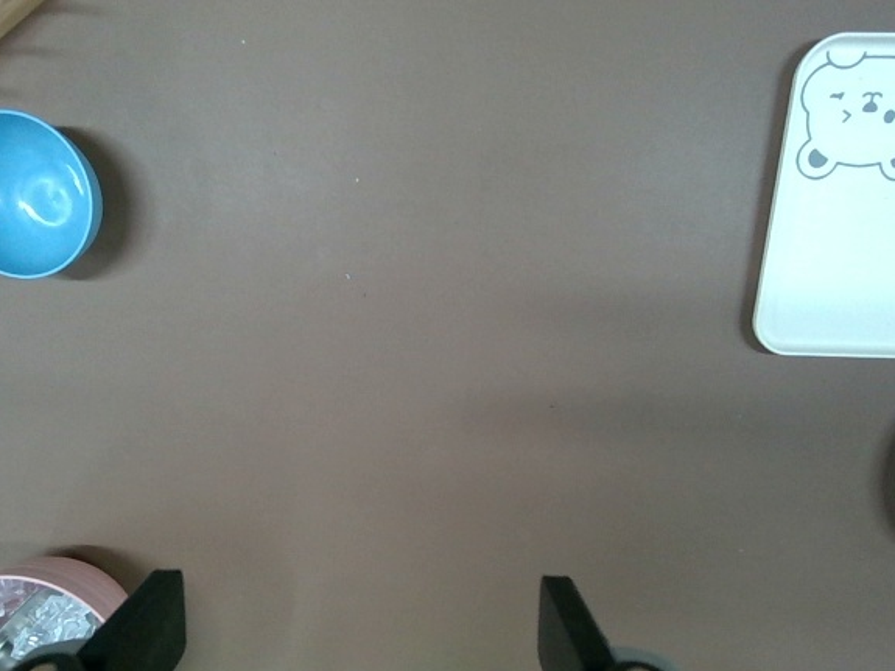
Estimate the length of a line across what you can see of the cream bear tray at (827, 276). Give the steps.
Real size ≈ 26.7 cm
Opposite edges: (824, 41), (824, 354)
Size in the image = 354 − 41 = 313 px
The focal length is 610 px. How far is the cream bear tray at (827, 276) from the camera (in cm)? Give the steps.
Distance = focal length × real size / size in the image = 610 × 26.7 / 313 = 52.0 cm
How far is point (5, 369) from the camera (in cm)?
59.6
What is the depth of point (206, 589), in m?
0.65
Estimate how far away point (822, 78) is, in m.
0.50
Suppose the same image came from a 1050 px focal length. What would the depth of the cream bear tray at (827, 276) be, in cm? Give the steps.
Distance = focal length × real size / size in the image = 1050 × 26.7 / 313 = 89.6 cm
